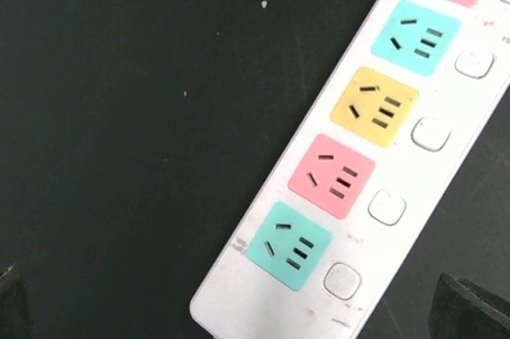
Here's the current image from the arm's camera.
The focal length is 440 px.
How far is it from the fingertips to the yellow outlet near (375, 103)?
Answer:
Approximately 6.3 in.
How far do the fingertips need to slide left or right to match up with the socket near (330, 176)?
Answer:
2.0 in right.
Tell me which way, left or right, the TCP should go for the white square button near (388, 207).
Answer:
Right.
How deep is the teal outlet near (288, 246) relative to the fingertips, in the gripper's pointing direction?
Answer:
Approximately 4.3 in.
Gripper needs to go left or right to reach the teal outlet near (288, 246)?
Answer:
Right.
Does the TCP fall short of the socket near (330, 176) after 2.8 in along its heading? True or false?
Answer:
True.
